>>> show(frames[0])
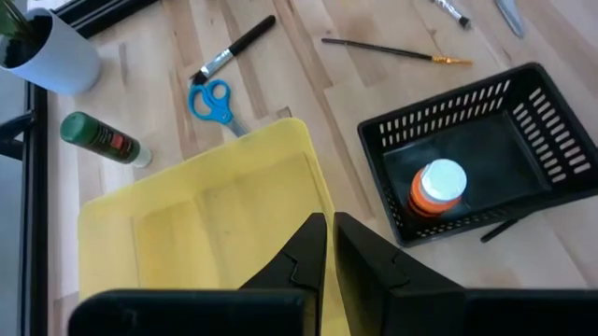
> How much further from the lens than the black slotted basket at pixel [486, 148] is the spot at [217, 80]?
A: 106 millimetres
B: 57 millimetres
A
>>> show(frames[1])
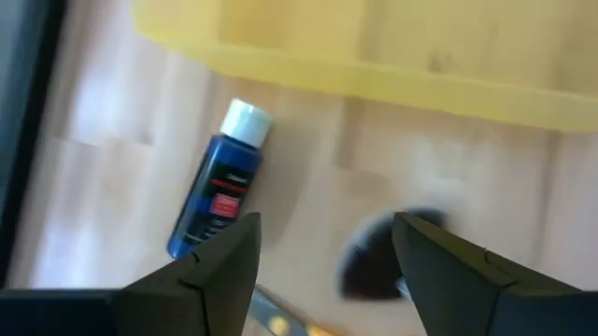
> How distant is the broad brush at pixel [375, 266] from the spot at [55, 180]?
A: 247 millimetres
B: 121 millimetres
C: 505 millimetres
A
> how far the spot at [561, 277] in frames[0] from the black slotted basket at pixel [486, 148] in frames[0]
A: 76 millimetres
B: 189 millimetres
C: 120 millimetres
C
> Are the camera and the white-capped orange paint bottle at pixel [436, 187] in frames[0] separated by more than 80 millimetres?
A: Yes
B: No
A
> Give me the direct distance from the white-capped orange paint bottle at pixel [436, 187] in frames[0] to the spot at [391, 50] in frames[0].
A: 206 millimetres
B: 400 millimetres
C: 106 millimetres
A
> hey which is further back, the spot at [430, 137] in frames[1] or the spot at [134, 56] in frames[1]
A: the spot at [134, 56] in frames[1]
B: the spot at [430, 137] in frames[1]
A
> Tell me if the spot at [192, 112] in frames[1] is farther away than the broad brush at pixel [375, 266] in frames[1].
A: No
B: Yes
B
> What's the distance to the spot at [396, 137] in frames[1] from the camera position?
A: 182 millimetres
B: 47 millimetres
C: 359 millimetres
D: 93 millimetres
A
